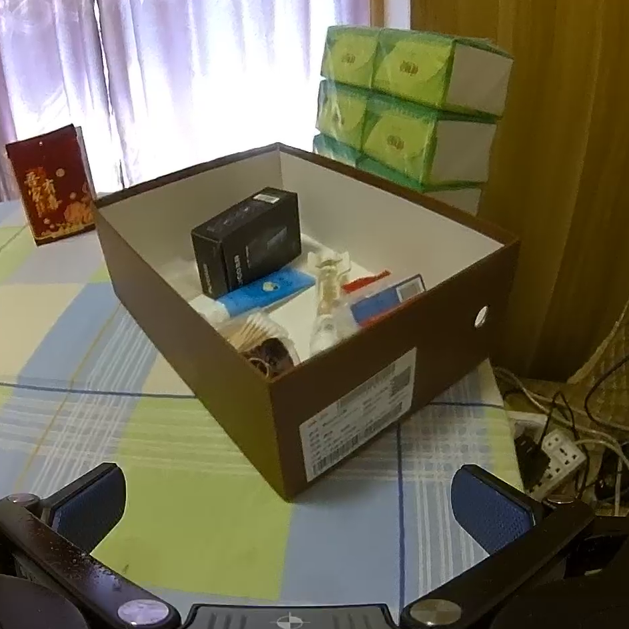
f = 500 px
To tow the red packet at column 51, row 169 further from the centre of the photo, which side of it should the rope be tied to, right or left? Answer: left
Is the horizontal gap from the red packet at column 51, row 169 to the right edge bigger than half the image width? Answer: yes
